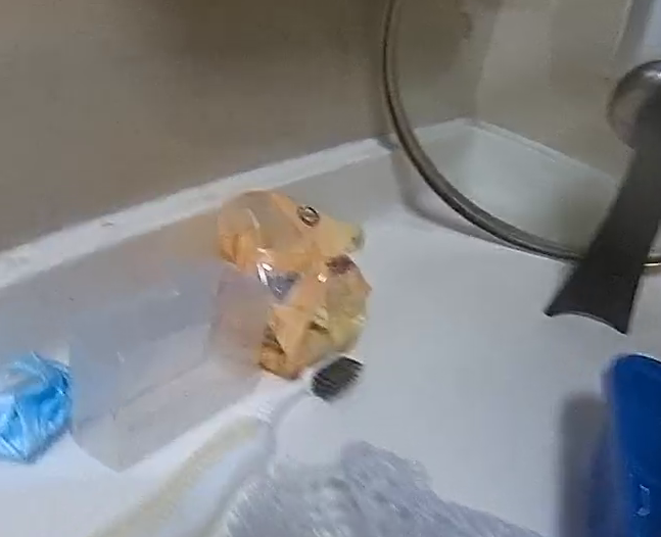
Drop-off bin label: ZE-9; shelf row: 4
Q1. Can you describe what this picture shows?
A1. Several household items, including crumpled plastic, a clear box, a brush and a glass lid, sit on a white surface against a beige wall.

Q2. hey which is further back, the crinkled orange snack wrapper seen at (296, 284) or the white toothbrush seen at (189, 493)
Reply in plain English.
A2. When the crinkled orange snack wrapper seen at (296, 284) and the white toothbrush seen at (189, 493) are compared by camera distance, the farther is the crinkled orange snack wrapper.

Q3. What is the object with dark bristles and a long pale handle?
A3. A brush

Q4. Give me the range from the camera to point (252, 221). Reply in plain English.
A4. The camera is separated from point (252, 221) by 13.4 in.

Q5. At what distance from the camera does point (13, 278) appear? Reply in plain English.
A5. Looking through the camera, point (13, 278) is about 10.9 in away.

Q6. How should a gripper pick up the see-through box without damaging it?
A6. Gently, without squeezing its sides

Q7. Compared with point (514, 475), is point (594, 68) farther from the camera? (Y/N)
A7. Y

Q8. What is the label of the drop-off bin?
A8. The drop-off bin label is ZE-9.

